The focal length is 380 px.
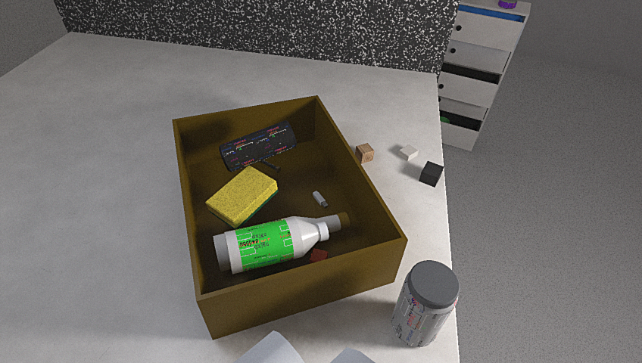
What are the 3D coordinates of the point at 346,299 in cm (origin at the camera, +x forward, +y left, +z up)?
(60.9, -4.1, -19.0)

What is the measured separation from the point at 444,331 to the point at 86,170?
2.497 ft

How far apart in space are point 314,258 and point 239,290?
0.17m

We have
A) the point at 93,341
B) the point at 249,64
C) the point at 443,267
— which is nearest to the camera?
the point at 443,267

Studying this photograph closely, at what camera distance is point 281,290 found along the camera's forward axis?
0.53 meters

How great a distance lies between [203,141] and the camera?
0.78 meters

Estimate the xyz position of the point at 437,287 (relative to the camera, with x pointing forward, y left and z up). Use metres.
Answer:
(0.481, -0.149, -0.135)

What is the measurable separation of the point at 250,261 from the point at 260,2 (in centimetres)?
82.4

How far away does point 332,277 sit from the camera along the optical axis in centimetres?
54.8

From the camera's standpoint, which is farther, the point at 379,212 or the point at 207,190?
the point at 207,190

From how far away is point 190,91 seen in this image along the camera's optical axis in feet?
3.36

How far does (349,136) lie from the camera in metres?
0.91

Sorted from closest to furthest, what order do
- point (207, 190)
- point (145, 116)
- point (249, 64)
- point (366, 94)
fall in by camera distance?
point (207, 190) < point (145, 116) < point (366, 94) < point (249, 64)

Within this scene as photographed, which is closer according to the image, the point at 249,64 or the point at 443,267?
the point at 443,267

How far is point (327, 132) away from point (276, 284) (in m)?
0.37

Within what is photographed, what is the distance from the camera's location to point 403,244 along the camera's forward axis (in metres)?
0.55

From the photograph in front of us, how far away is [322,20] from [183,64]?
1.415 feet

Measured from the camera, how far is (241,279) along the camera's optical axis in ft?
2.05

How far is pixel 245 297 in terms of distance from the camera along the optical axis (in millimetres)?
505

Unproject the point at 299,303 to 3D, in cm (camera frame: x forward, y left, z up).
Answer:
(57.0, 3.3, -18.5)

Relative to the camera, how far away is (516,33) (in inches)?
71.72

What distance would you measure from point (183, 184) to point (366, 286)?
0.34 meters

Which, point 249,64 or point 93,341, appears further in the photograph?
point 249,64
